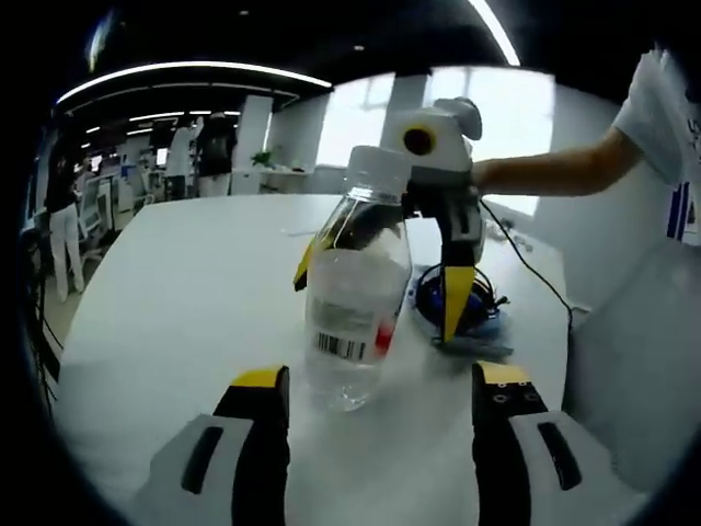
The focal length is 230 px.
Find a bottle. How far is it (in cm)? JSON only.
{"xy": [358, 271], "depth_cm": 10.9}
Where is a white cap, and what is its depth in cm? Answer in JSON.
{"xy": [378, 169], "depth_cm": 10.1}
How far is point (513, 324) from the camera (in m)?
0.318
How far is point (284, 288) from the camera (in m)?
0.297
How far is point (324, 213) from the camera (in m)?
0.758
